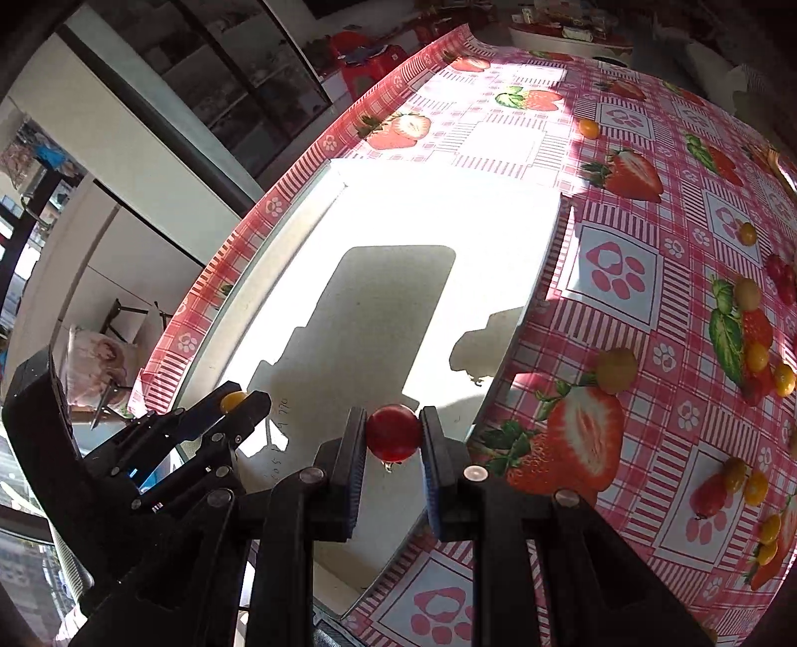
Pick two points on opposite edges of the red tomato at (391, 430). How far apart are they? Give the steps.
Physical size ≈ 2.2 cm
Endpoints: (375, 411), (411, 455)
Size in pixels = sqrt((411 - 375)^2 + (455 - 411)^2) = 57 px
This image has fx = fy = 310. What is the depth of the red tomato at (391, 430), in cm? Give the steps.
Depth = focal length * physical size / size in pixels = 310 * 2.2 / 57 = 12.0 cm
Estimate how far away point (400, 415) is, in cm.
11.3
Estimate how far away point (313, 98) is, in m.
1.50
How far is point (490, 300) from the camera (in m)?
0.18
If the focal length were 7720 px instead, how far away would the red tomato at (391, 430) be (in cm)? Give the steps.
Depth = focal length * physical size / size in pixels = 7720 * 2.2 / 57 = 298.0 cm
